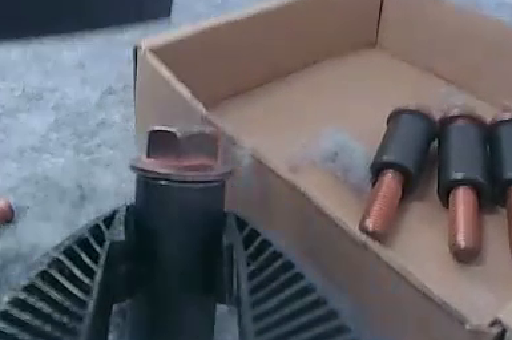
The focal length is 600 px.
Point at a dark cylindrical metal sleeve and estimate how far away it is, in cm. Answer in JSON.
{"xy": [410, 128], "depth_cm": 23.0}
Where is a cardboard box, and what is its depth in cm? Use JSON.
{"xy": [281, 72], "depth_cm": 28.0}
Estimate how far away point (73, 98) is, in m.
0.265
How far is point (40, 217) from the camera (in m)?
0.204
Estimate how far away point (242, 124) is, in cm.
24.9
